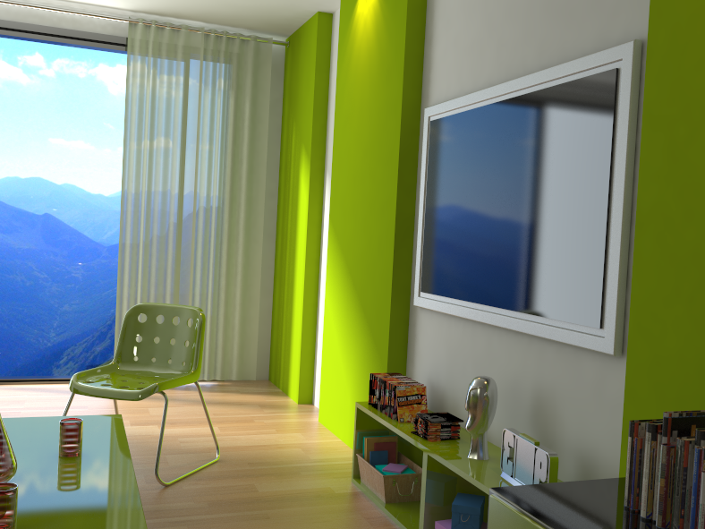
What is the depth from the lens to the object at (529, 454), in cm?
252.1
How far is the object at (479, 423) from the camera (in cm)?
287.6
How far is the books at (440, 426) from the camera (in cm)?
316.3
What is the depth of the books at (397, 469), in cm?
350.7
